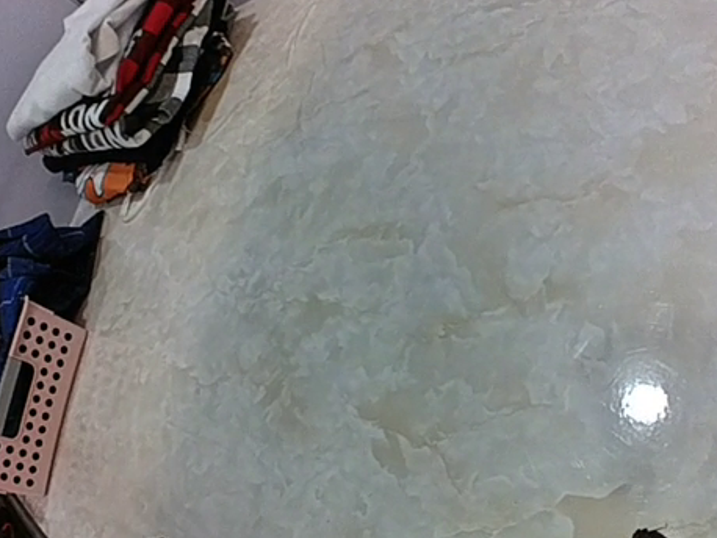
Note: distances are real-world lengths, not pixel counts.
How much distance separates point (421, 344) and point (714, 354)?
0.474 ft

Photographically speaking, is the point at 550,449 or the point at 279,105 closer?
the point at 550,449

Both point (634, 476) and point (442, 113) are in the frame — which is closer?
point (634, 476)

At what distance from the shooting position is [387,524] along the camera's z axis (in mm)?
240

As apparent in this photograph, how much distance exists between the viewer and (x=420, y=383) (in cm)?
26.4

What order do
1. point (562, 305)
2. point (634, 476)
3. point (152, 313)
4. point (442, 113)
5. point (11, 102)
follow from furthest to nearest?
1. point (11, 102)
2. point (152, 313)
3. point (442, 113)
4. point (562, 305)
5. point (634, 476)

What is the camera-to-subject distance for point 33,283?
1.656ft

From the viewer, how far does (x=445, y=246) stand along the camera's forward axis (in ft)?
0.955

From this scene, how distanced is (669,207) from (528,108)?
4.33 inches

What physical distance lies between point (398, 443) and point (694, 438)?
0.463ft

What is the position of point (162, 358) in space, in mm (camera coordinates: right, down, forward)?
(-163, 72, 419)

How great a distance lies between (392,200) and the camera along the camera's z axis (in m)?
0.330

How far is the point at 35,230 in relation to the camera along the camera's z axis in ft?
1.722

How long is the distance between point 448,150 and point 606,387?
175mm

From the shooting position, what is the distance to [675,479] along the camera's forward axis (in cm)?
17.2

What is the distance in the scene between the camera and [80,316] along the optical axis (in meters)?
0.565

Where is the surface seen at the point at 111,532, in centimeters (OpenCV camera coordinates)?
(-20.8, 21.3, 37.3)

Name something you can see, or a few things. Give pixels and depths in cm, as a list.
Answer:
- pink basket (25,405): 46.1 cm
